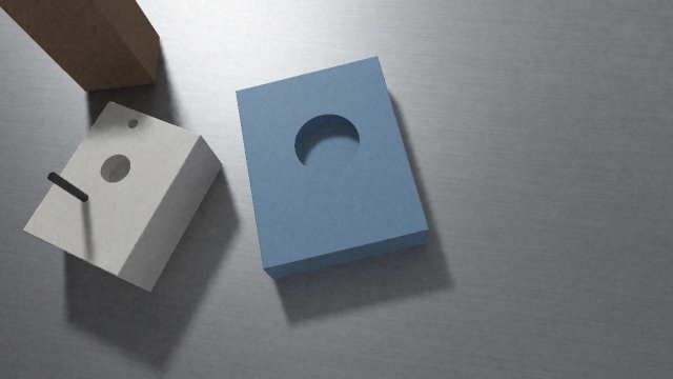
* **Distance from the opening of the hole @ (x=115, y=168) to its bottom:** 0.009 m
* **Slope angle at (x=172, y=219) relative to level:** 90°
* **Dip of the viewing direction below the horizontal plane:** 66°
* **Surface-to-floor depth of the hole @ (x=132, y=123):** 0.004 m
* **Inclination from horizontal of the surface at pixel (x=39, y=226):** 0°
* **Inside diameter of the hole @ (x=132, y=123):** 0.006 m
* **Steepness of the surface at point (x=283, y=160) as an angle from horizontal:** 0°
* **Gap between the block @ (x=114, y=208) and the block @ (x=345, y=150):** 0.019 m
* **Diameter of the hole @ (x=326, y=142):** 0.037 m
